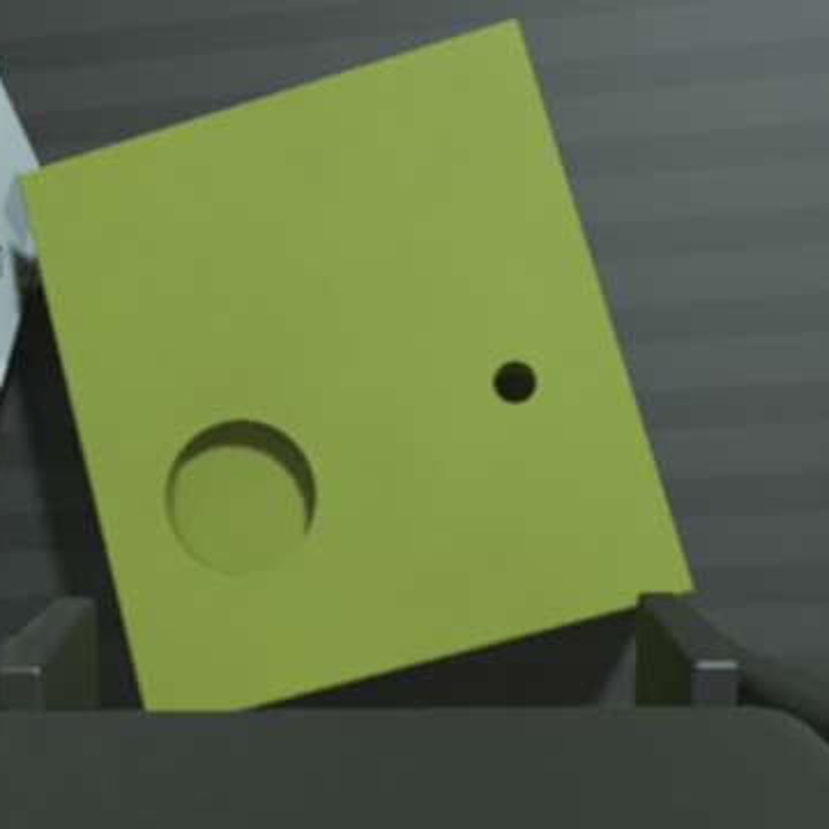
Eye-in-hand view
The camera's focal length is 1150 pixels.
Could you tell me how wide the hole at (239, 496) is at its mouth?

Around 0.032 metres.

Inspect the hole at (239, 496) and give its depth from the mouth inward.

Around 0.008 metres.

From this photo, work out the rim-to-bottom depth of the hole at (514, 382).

Around 0.016 metres.

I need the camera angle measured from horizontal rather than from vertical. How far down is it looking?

Around 83 deg.

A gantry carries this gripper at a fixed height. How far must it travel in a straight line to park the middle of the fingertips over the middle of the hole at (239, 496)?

Around 0.042 metres.

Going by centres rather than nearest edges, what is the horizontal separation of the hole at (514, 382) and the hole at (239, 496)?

Around 0.061 metres.

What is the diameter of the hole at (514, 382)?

Around 0.009 metres.

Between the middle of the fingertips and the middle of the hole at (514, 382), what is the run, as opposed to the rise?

Around 0.054 metres.

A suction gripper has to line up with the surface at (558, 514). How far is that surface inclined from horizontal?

Around 0 deg.

